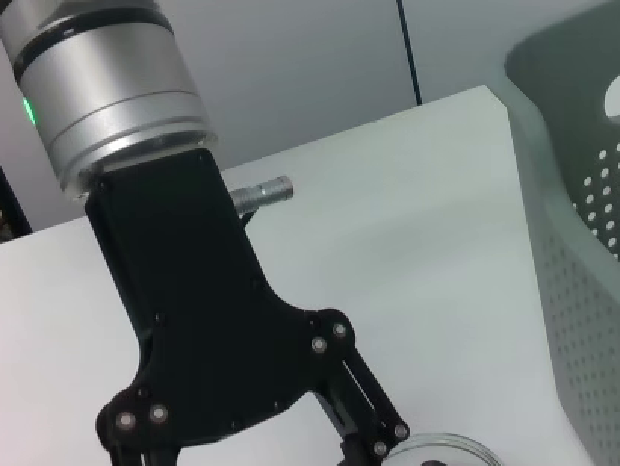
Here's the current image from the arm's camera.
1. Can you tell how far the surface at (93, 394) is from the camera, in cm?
It's 57.1 centimeters away.
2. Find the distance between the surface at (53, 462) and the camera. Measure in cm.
The depth is 53.1 centimeters.
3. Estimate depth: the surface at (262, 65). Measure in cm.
It's about 81.7 centimeters away.
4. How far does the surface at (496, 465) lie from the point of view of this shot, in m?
The depth is 0.392 meters.
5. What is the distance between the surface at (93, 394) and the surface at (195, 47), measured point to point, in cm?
It's about 34.6 centimeters.
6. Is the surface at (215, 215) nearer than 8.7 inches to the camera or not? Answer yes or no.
no
